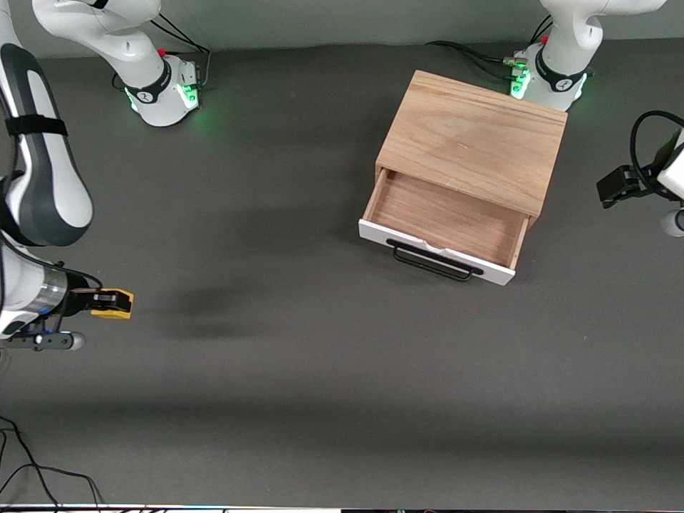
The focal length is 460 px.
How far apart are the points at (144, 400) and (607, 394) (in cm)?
98.8
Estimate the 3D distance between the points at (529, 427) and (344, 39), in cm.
111.0
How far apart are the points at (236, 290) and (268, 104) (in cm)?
52.8
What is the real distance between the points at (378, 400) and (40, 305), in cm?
65.5
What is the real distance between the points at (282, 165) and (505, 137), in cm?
55.4
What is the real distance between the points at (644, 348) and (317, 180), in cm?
84.1
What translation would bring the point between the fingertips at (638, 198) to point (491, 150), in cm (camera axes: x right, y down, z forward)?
-10.8, -13.6, 30.5
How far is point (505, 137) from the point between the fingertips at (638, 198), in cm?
36.4
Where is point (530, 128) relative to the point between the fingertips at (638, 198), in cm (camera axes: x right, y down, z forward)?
-2.3, -18.6, 31.9
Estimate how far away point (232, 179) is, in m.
1.201
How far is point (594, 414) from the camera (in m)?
0.966
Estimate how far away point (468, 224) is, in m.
0.991
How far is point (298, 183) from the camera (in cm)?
119.0
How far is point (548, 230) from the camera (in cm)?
111.3
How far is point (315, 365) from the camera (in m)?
1.030
